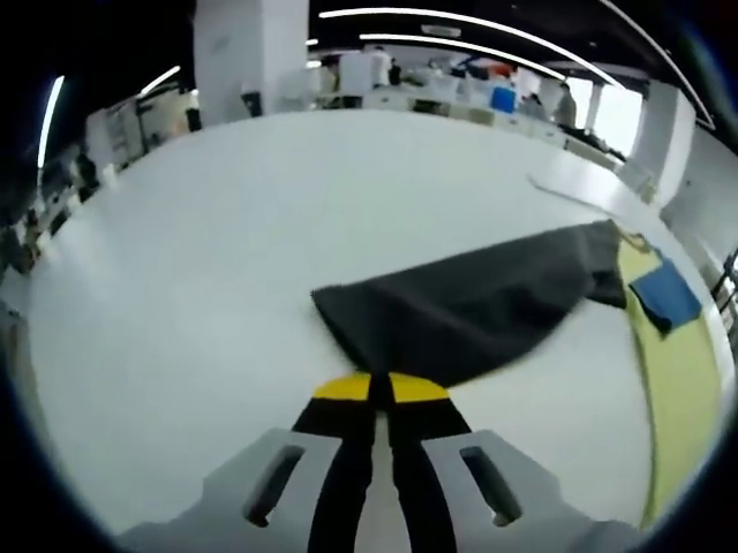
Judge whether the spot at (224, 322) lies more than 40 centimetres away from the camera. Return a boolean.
False
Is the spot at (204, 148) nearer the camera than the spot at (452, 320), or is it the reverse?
spot at (452, 320)
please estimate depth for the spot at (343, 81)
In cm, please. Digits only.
169.9
